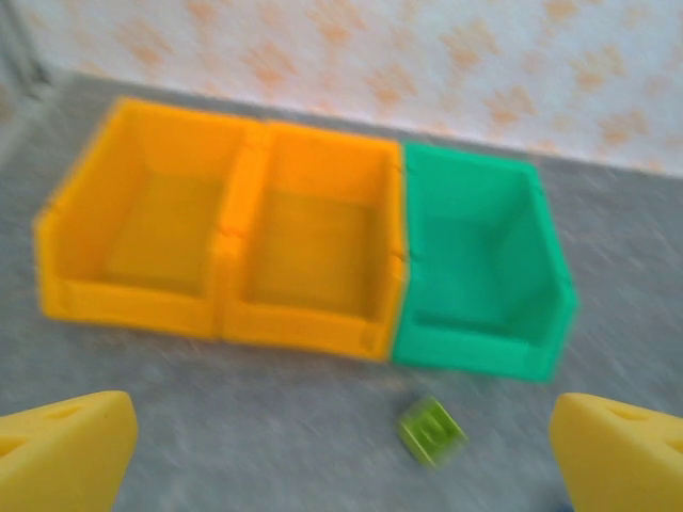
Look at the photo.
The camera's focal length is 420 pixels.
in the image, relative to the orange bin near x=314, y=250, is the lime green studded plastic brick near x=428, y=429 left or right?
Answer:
right
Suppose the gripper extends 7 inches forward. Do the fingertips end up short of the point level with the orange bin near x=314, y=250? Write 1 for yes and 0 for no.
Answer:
1
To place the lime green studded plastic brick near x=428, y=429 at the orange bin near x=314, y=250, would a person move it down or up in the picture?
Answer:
up
